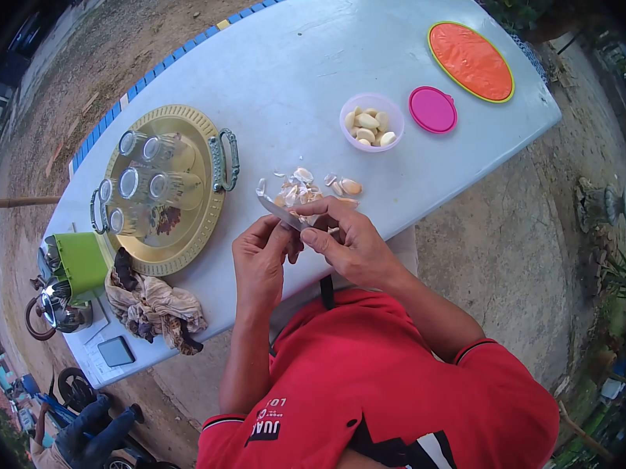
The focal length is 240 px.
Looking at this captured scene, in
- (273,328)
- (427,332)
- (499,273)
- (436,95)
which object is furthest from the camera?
(499,273)

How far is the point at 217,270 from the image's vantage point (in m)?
0.401

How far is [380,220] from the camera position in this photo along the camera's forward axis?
1.250ft

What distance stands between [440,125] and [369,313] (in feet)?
1.187

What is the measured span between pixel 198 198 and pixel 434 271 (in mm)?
1025

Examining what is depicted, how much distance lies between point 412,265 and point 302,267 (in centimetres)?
27.7

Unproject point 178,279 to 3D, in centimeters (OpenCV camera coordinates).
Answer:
(-26.0, 8.4, 40.5)

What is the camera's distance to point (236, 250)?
0.284m

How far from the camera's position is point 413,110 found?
35.6cm

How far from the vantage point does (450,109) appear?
351 millimetres

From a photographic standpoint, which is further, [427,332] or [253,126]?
[253,126]

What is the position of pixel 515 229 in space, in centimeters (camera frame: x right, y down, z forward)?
(109.6, -3.6, 95.9)

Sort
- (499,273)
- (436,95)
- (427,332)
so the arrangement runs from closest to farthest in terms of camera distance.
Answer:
(427,332) < (436,95) < (499,273)

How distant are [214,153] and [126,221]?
0.267 metres

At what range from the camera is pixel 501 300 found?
969 millimetres

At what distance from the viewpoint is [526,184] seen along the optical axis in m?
0.955

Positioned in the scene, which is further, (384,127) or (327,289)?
(327,289)

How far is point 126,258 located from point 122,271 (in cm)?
2.8

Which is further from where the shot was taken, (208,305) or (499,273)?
(499,273)

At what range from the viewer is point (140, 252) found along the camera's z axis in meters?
0.409

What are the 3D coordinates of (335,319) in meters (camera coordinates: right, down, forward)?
(0.039, 0.145, 0.394)

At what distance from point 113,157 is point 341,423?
62.0 cm

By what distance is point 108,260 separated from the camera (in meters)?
0.405
